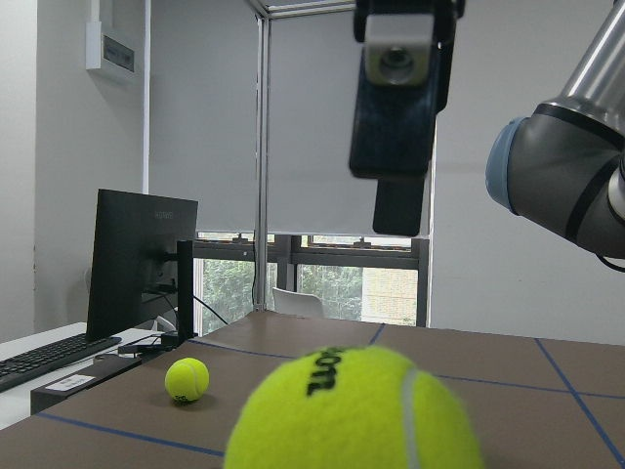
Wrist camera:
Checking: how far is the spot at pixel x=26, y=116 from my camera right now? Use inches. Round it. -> 82 inches.
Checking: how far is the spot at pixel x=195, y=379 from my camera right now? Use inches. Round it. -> 28 inches.
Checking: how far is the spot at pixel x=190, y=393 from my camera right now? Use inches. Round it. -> 28 inches.
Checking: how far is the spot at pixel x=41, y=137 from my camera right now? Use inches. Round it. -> 83 inches.
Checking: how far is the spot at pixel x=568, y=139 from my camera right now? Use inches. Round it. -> 16 inches.
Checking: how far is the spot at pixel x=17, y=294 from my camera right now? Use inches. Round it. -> 83 inches.
